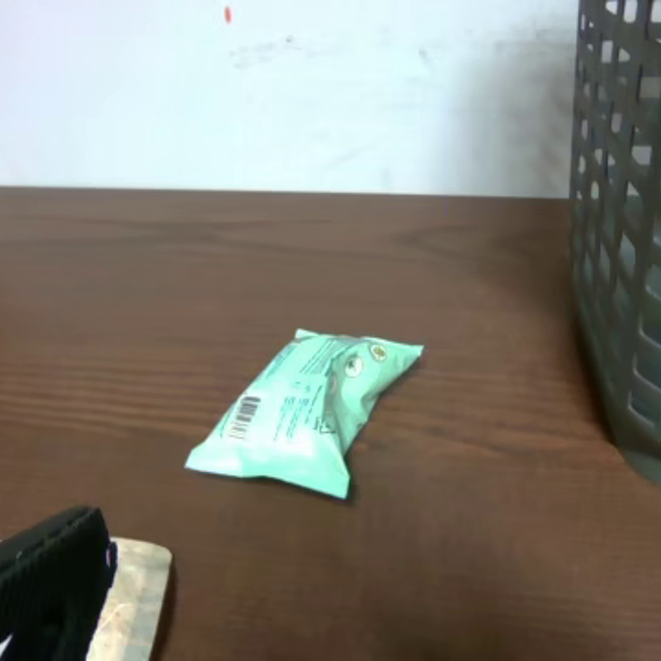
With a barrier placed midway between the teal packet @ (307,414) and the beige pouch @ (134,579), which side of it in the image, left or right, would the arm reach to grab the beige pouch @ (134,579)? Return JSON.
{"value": "left"}
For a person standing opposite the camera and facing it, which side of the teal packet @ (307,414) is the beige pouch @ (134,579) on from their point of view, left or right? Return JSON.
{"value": "right"}
